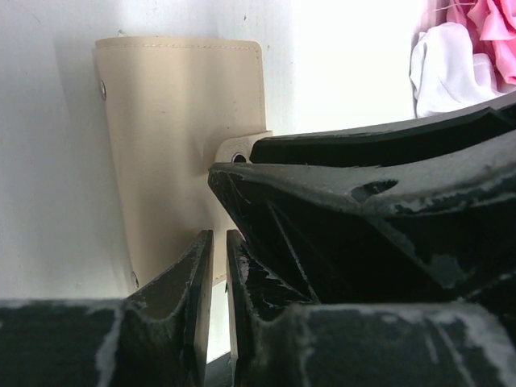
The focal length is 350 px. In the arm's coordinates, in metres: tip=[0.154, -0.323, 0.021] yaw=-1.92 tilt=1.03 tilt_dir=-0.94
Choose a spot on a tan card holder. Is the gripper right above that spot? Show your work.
Tan card holder: pixel (182, 84)
Spot straight below the gripper: (194, 232)
Error right in the picture ≈ -0.020 m
Error up in the picture ≈ 0.061 m
Picture right, in the arm's axes = (cos(yaw), sin(yaw)) = (cos(-1.92), sin(-1.92)) = (-0.342, -0.940)
Picture up, in the arm's axes = (-sin(yaw), cos(yaw)) = (0.940, -0.342)
Move = error right × picture right + error up × picture up = -0.020 × (-0.342, -0.940) + 0.061 × (0.940, -0.342) = (0.064, -0.002) m
New position = tip + move = (0.154, -0.323) + (0.064, -0.002) = (0.218, -0.325) m
Length of the move = √(0.064² + (-0.002)²) = 0.064 m
Lined up (within 0.02 m)? 0.064 ≥ 0.02, so no
